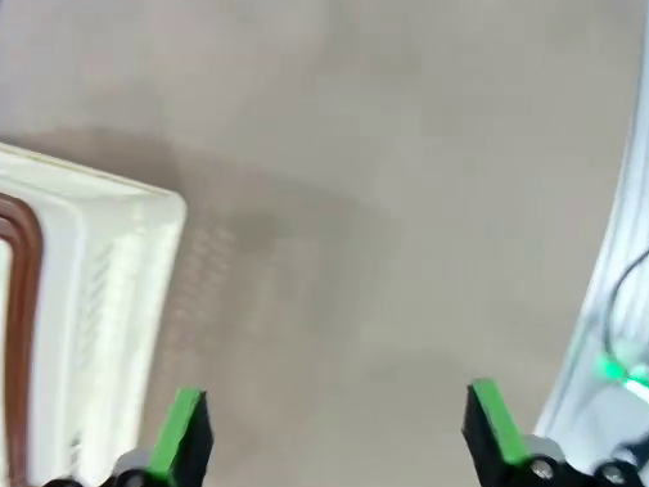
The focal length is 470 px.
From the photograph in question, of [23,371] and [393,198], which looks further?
[393,198]

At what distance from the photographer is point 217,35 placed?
0.34 meters

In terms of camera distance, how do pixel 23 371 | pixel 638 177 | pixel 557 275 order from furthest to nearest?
pixel 638 177 > pixel 557 275 > pixel 23 371

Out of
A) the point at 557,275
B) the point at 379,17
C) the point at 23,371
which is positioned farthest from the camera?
the point at 557,275

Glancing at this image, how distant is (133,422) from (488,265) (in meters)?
0.33

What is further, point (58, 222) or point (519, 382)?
point (519, 382)

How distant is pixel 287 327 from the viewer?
1.201ft

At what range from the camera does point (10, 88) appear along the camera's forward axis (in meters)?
0.34

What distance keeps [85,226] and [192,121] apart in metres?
0.18

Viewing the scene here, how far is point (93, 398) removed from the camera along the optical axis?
0.857ft

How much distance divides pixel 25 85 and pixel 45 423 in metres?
0.31

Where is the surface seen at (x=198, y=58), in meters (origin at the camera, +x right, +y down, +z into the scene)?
(-0.099, -0.146, 0.339)

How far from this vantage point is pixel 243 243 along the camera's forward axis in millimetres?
358

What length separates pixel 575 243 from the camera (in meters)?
0.36

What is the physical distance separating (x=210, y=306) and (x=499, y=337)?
0.787 ft

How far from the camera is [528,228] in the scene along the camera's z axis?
354 millimetres

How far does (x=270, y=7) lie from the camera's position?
1.091ft

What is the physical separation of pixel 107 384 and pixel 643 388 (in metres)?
0.58

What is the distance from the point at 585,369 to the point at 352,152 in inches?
16.35

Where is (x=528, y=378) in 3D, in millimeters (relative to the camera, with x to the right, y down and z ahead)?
(180, 118, 372)

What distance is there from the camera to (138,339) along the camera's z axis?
32.4cm

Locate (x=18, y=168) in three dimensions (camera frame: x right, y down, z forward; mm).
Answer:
(-197, -50, 254)

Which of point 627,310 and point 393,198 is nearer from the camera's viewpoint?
point 393,198
